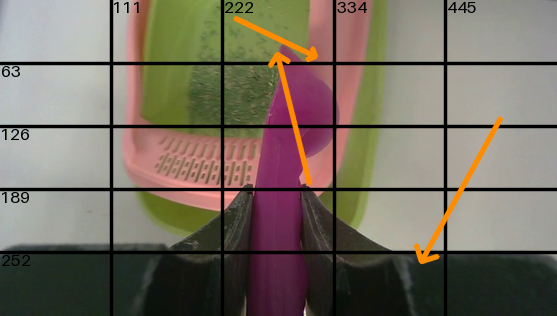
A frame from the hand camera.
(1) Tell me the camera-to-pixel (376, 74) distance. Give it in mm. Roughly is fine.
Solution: Roughly 321 mm from the viewpoint.
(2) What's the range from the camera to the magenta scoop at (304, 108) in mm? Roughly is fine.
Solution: Looks like 162 mm.
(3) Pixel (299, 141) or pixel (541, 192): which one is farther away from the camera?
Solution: It's pixel (541, 192).
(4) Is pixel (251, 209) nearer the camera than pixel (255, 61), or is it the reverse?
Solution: Pretty sure it's pixel (251, 209).
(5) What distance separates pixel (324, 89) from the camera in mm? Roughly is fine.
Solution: Looks like 171 mm.
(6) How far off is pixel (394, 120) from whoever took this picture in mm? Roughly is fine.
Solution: 366 mm, roughly.
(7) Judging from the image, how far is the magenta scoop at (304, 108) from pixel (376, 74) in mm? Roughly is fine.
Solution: Straight line: 197 mm.
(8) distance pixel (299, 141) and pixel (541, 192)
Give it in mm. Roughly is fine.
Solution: Close to 355 mm.
